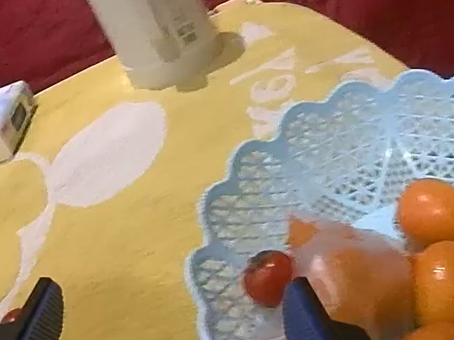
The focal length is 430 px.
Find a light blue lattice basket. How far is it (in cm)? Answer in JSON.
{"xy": [343, 156], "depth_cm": 25.2}
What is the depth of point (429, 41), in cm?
90.2
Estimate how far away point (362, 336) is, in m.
0.087
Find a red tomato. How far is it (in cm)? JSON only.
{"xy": [269, 273], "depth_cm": 18.6}
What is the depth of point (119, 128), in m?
0.450
